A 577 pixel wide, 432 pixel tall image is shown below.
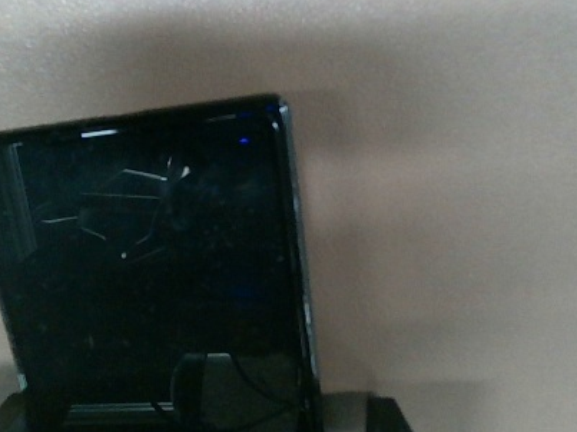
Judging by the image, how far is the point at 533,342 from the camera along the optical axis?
0.478 feet

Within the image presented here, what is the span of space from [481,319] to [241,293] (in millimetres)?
64

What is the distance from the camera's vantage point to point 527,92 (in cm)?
12.5

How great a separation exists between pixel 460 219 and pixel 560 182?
0.079 ft

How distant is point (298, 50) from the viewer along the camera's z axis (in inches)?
4.70

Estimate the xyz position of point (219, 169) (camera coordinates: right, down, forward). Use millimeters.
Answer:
(-14, -9, 111)

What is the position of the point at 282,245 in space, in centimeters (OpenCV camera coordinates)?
(-0.1, 0.6, 11.6)

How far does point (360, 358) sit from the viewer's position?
0.144 m

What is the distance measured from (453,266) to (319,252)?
0.033 metres

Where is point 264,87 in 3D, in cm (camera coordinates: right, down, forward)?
(-0.6, -2.8, 12.1)

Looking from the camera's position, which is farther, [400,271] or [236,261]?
[400,271]

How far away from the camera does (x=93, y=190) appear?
0.364 feet

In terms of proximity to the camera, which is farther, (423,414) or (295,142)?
(423,414)

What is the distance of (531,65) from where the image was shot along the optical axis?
4.87 inches

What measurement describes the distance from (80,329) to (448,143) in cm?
9.3

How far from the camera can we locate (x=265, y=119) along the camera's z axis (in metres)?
0.108

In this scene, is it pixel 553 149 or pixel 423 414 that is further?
pixel 423 414

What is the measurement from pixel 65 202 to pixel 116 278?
1.9cm

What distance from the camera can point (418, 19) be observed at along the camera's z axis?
11.9cm

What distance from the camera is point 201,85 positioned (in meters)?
0.120

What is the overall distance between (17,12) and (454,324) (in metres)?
0.125
